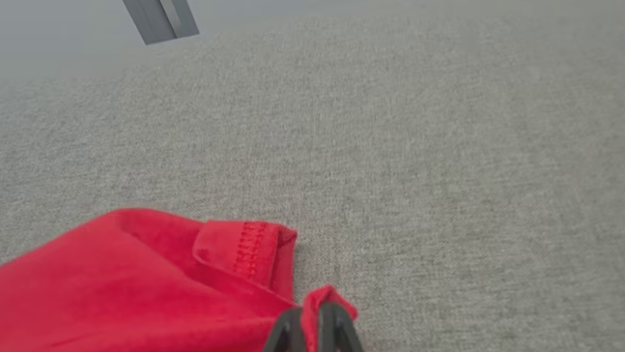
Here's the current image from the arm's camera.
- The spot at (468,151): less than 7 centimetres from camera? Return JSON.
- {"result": false}
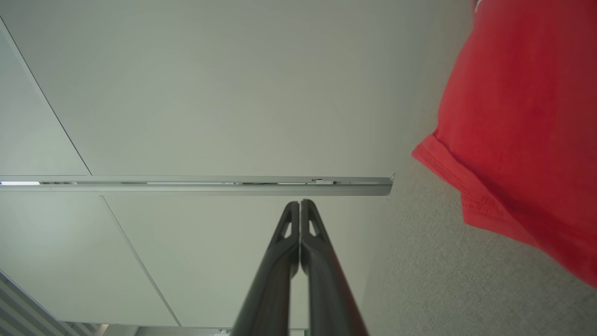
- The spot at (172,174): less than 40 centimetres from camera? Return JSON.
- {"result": false}
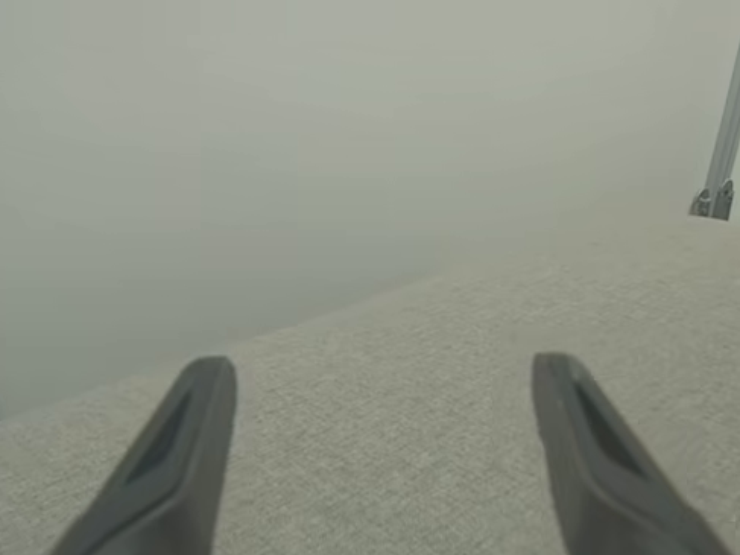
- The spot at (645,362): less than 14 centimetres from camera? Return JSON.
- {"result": false}
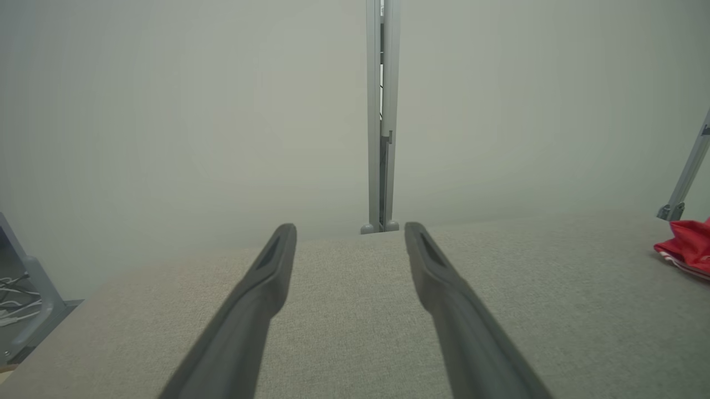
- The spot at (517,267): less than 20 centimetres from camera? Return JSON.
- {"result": false}
